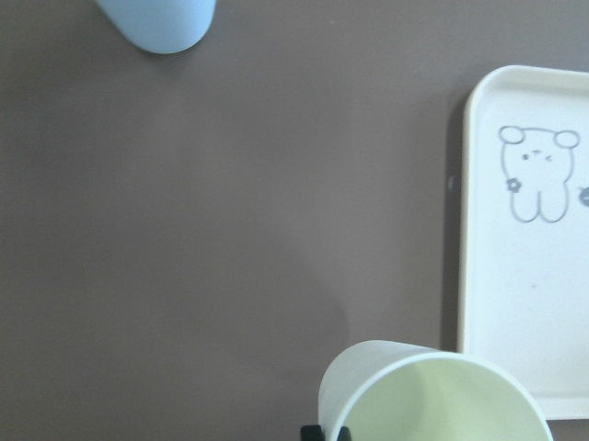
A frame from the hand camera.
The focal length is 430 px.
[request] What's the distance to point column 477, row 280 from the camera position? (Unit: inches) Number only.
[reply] 10.8
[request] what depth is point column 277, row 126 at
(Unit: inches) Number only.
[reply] 10.3
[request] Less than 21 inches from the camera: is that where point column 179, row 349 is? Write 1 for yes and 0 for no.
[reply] 1
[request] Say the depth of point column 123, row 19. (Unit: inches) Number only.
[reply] 8.4
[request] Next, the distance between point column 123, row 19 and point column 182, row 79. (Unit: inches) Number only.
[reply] 1.9
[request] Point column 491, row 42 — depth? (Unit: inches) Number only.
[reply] 11.3
